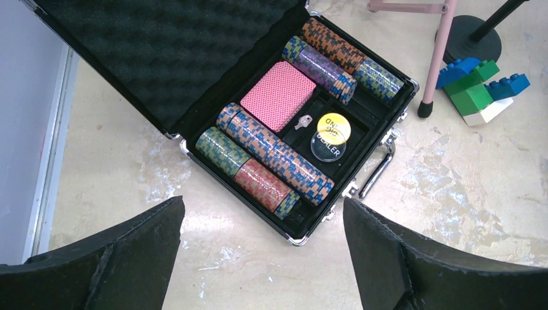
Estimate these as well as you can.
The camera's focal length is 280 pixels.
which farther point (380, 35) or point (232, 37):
point (380, 35)
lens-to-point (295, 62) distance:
40.9 cm
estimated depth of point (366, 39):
47.0 cm
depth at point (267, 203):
34.7 cm
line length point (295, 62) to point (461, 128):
28.3 cm
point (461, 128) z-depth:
43.7 cm
